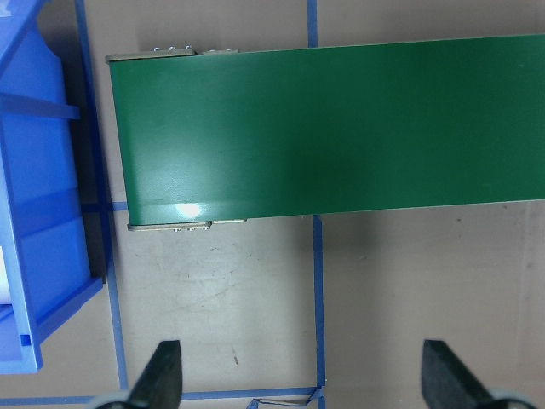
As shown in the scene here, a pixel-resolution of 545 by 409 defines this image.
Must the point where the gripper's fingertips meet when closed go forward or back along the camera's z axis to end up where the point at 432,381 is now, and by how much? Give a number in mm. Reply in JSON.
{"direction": "back", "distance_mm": 24}

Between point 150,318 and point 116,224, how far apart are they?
0.385ft

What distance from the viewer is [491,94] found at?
357 mm

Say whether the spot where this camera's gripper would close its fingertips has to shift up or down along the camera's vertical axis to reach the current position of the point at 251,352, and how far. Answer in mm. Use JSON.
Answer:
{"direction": "down", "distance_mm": 118}

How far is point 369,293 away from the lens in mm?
461

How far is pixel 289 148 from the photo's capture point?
0.364 m

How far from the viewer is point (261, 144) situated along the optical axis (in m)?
0.364

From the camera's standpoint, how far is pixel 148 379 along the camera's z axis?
117 mm

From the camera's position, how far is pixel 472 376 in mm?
119

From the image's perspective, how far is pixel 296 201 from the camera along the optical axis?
372 mm

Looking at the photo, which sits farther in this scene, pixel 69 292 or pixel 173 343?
pixel 69 292

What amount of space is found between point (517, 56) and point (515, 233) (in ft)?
0.659

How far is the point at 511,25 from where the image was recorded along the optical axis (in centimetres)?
41.2

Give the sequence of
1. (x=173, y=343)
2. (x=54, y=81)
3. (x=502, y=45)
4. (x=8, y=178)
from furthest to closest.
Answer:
(x=54, y=81)
(x=502, y=45)
(x=8, y=178)
(x=173, y=343)

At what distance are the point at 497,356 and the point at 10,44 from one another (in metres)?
0.594

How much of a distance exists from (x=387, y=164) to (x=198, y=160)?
17.5 cm

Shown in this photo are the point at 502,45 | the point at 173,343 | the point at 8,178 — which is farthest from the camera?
the point at 502,45

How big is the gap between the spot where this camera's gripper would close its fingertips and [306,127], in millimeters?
240

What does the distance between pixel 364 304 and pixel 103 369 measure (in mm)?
323

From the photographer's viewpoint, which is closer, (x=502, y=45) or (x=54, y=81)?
(x=502, y=45)

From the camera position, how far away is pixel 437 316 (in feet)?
1.530

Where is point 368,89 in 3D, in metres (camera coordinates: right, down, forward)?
(0.084, -0.105, 0.356)

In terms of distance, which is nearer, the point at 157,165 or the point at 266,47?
the point at 157,165

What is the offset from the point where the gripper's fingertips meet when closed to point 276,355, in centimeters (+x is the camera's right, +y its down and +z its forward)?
(-1.1, 12.2, 31.4)

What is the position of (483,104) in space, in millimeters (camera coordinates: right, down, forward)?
(190, -93, 359)

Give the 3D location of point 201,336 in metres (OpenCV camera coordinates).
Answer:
(-0.087, 0.154, 0.469)

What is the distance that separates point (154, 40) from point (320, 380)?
1.413 ft
